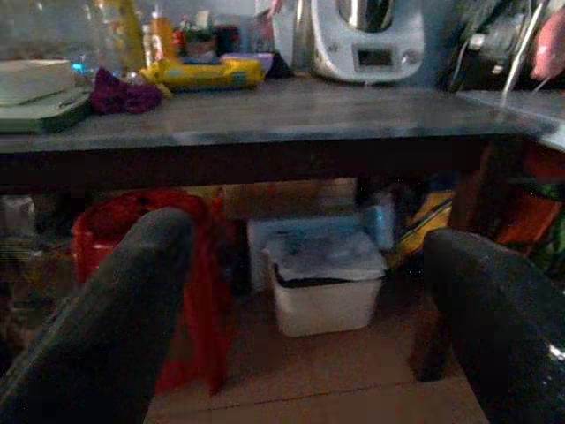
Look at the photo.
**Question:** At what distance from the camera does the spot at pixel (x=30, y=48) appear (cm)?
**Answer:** 95.8

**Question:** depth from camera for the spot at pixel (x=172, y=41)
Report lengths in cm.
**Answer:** 88.8

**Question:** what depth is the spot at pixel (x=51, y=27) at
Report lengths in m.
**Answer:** 0.941

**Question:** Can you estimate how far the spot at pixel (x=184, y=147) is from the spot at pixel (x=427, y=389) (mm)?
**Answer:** 879

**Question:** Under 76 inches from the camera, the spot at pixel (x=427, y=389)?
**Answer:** yes

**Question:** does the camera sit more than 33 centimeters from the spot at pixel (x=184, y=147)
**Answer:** yes

